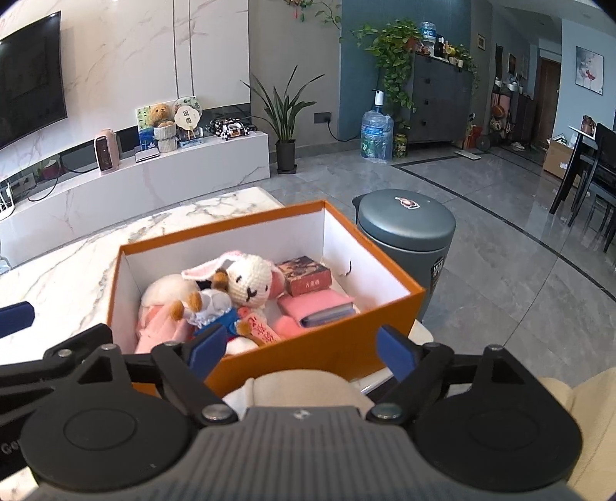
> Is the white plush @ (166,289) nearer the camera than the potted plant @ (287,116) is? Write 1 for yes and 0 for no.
1
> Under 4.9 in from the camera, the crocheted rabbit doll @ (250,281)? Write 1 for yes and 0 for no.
0
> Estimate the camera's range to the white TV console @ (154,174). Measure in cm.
142 cm
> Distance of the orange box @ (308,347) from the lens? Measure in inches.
9 in
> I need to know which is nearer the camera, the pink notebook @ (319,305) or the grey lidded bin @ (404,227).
the pink notebook
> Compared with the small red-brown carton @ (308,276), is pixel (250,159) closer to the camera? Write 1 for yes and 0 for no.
0
